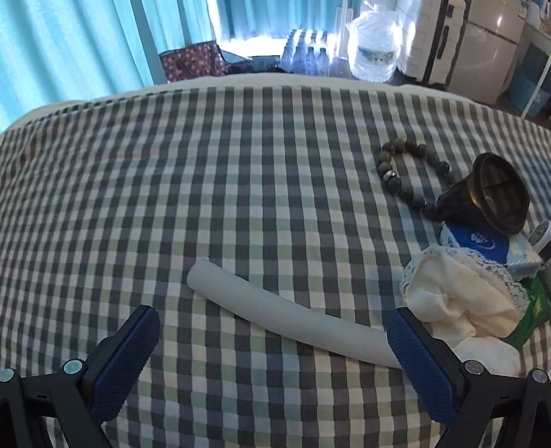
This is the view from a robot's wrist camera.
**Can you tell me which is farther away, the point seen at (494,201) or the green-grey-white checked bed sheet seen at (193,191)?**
the green-grey-white checked bed sheet

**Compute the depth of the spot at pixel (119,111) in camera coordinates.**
approximately 25.1 cm

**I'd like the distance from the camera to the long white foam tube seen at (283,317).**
approximately 15.6 cm

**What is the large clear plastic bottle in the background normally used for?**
It is normally used for storing drinking water or another liquid.

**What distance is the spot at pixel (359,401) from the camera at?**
approximately 13.2 cm

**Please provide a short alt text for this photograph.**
A robot gripper is positioned over a checked cloth on which several assorted items are lying.

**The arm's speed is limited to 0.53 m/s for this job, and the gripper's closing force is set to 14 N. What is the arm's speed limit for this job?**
The arm's speed limit for this job is 0.53 m/s.

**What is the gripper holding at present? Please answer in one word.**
Nothing

